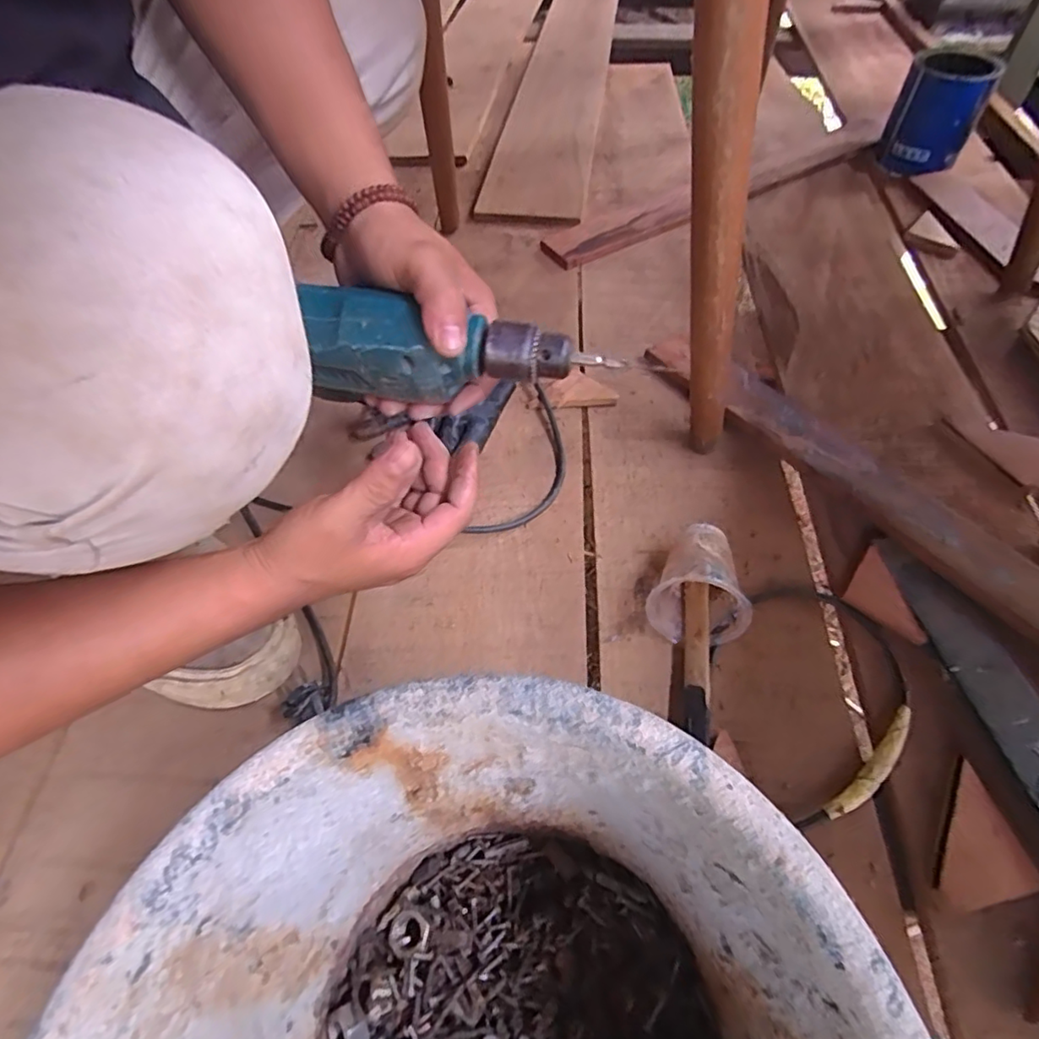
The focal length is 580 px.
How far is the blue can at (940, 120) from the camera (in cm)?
79.6
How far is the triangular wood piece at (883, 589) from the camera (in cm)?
45.8
